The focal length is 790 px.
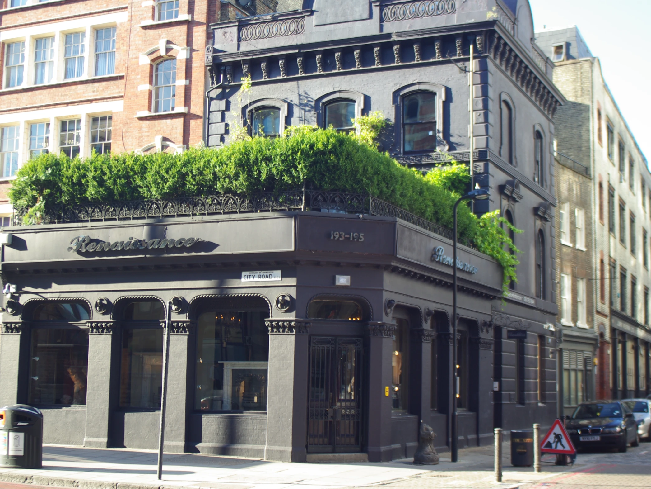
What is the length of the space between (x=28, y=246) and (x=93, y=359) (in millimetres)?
3395

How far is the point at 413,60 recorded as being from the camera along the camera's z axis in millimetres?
24510

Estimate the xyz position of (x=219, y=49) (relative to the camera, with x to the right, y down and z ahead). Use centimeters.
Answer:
(-348, -638, 2598)

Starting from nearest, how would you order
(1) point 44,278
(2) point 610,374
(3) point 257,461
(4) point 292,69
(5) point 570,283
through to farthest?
1. (3) point 257,461
2. (1) point 44,278
3. (4) point 292,69
4. (5) point 570,283
5. (2) point 610,374

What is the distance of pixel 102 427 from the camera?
61.9ft

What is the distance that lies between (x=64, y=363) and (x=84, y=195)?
4333 mm

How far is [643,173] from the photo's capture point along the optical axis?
189 feet

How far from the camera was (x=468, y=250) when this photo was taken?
22253 mm

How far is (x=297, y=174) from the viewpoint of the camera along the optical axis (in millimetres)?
17788

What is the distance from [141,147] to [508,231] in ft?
41.6

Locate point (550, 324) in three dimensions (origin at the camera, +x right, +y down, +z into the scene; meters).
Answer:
(8.61, 3.06, 30.58)

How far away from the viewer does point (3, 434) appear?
15.0 metres

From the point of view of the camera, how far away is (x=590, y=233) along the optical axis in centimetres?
3948

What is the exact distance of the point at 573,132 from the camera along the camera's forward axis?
4091cm

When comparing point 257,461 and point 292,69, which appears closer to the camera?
point 257,461

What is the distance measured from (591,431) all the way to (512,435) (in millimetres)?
5333

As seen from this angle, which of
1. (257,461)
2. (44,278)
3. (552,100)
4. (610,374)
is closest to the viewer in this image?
(257,461)

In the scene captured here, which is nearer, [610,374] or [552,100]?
[552,100]

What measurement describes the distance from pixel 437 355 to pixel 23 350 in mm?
10961

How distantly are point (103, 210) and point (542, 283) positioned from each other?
1759 cm

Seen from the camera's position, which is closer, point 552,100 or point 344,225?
point 344,225

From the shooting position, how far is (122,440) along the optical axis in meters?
18.9

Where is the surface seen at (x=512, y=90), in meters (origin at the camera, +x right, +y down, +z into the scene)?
(6.25, -5.15, 26.64)
